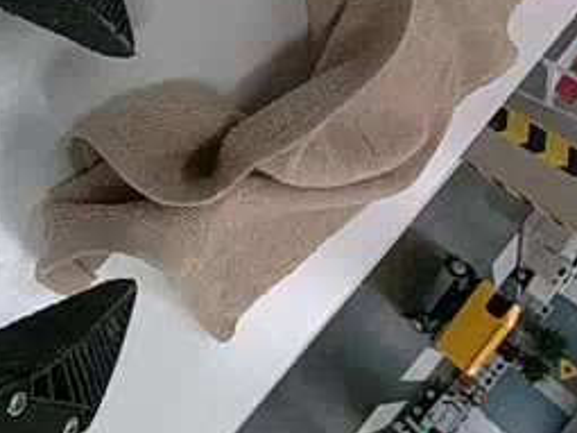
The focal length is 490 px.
Q: Judging by the image, how wide do you think the yellow vehicle is? Answer in centimeters. Tell me briefly.
A: roughly 43 cm
Q: Which one is closer to the lens, the towel or the yellow vehicle, in this image? Answer in a sentence.
A: That would be the towel.
Q: If you measured the yellow vehicle with a tape, what would you get along its longest side? Answer in centimeters. Tell me briefly.
A: 69 cm or so.
